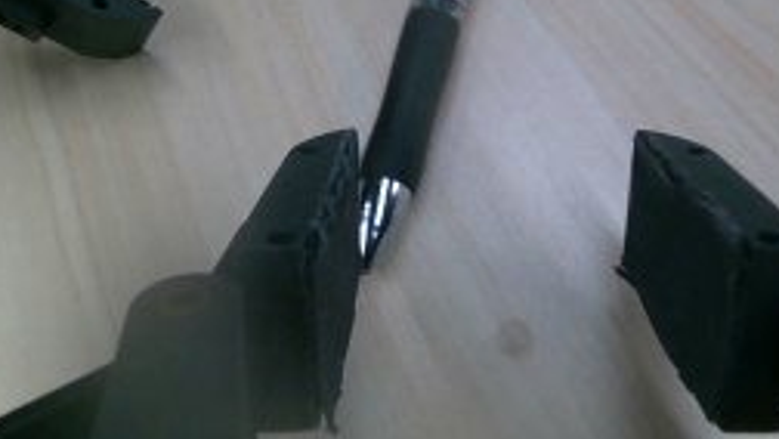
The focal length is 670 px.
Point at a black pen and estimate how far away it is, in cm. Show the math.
Pixel: (412, 75)
Opposite edges: (409, 11), (457, 23)
Size in the image = sqrt((457 - 409)^2 + (23 - 11)^2) = 49 px
Real size: about 1.0 cm
Depth = focal length * real size / size in the image = 670 * 1.0 / 49 = 13.7 cm
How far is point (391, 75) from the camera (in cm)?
13.3
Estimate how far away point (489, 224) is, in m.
0.124
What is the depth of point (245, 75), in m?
0.148
